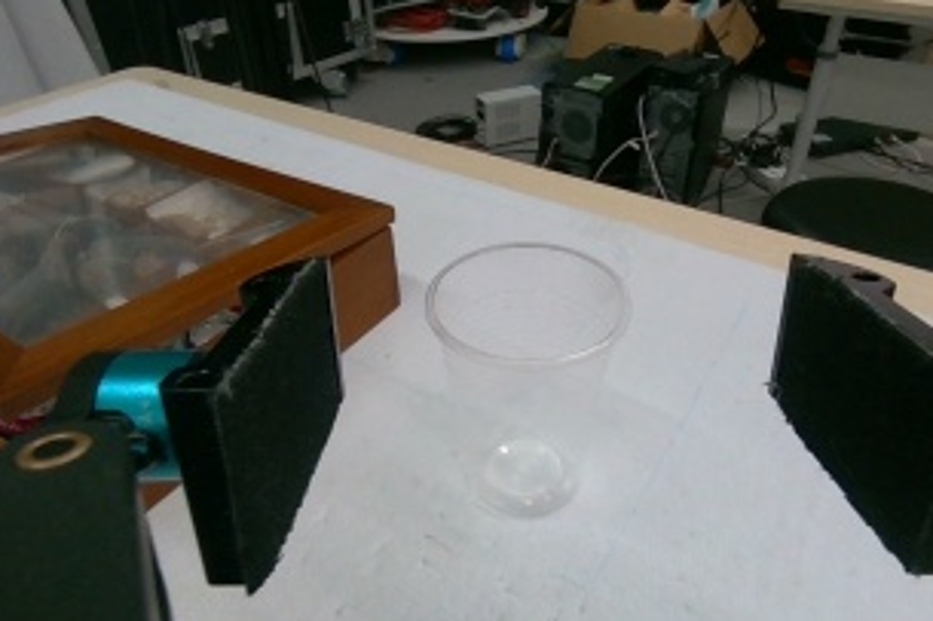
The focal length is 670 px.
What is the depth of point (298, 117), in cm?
62.3
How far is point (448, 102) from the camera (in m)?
2.496
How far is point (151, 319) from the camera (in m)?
0.272
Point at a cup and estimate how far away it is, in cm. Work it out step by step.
Pixel: (530, 304)
Endpoints: (513, 244), (571, 498)
Size in pixels = sqrt((571 - 513)^2 + (498 - 244)^2) = 261 px
Real size ≈ 10.4 cm
Depth = focal length * real size / size in pixels = 670 * 10.4 / 261 = 26.7 cm
